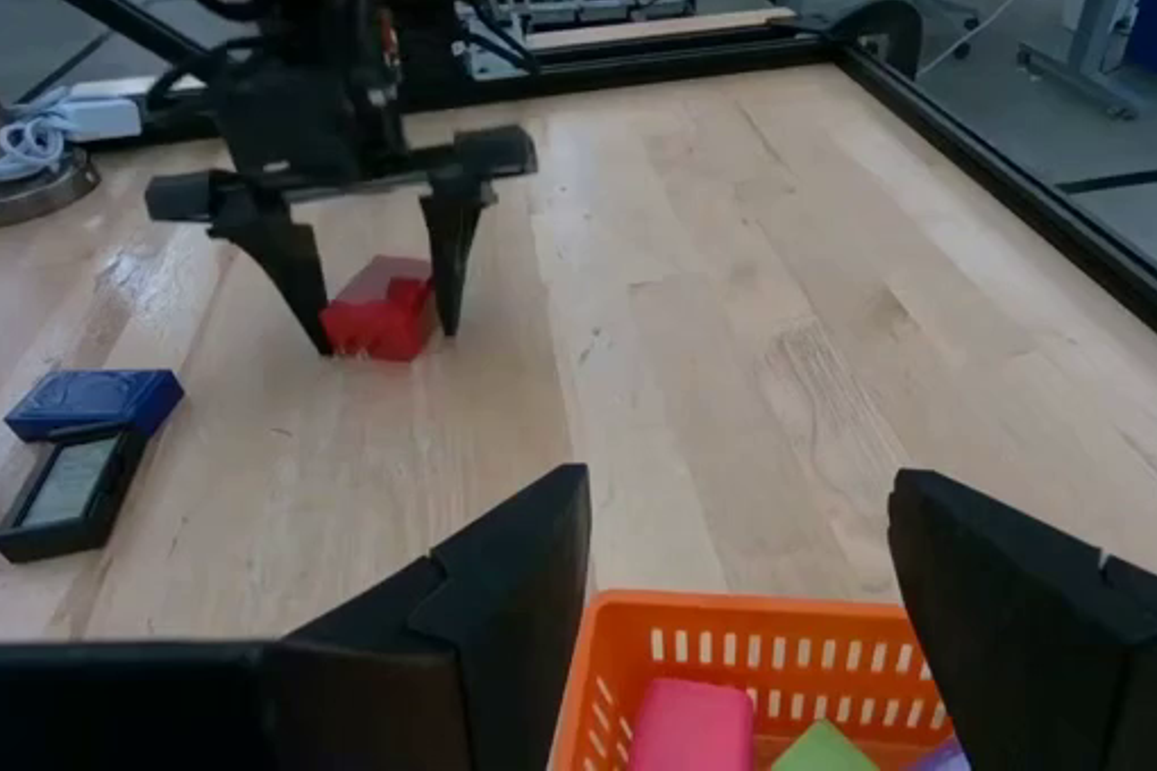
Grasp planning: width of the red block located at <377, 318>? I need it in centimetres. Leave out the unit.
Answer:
5.0
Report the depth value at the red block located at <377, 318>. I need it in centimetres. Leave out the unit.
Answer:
36.5
